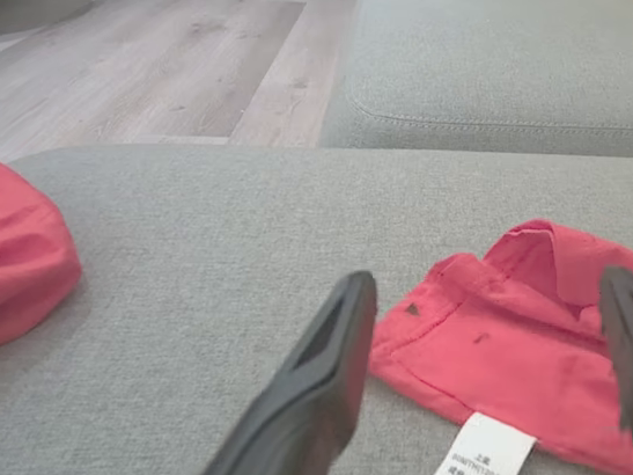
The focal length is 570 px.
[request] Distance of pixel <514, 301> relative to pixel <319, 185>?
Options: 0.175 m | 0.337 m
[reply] 0.175 m
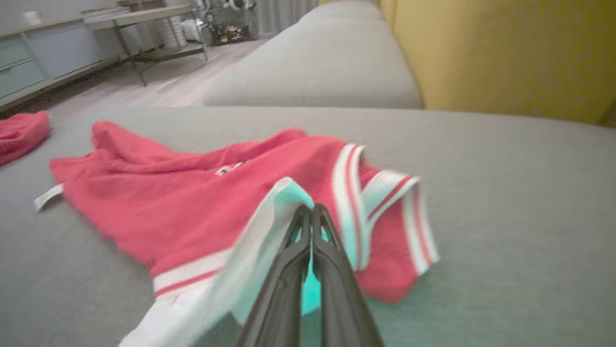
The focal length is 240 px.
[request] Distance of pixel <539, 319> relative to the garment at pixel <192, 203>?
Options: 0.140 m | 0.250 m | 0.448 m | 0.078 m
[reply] 0.250 m
